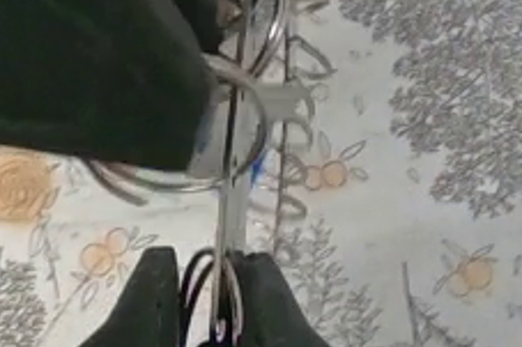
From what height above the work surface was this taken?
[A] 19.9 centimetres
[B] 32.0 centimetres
[B]
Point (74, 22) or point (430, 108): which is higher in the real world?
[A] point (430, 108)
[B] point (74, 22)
[B]
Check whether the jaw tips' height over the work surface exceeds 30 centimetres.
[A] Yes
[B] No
[B]
